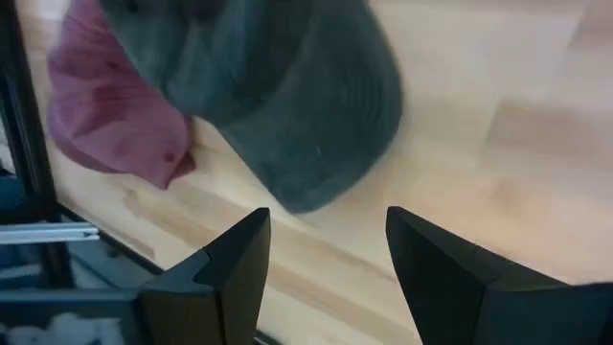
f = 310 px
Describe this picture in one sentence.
A robot gripper's two dark jaws point toward a dark grey-green fabric item, possibly a cap, on a light wooden surface, with a maroon fabric item beside it.
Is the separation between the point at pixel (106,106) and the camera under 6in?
no
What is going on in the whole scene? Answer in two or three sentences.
The view looks down at a light wooden surface with a dark grey-green fabric item that looks like a cap and a maroon fabric item to its left. Two black gripper jaws reach in from the bottom of the picture, open and holding nothing between their tips. Some dark, blurry equipment is visible past the edge of the surface at the lower left.
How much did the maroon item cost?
Can't tell from the photo.
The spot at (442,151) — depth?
7.6in, roughly.
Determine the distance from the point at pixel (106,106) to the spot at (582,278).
Best guess: 15.0in.
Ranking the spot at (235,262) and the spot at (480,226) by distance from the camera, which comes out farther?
It would be the spot at (480,226).
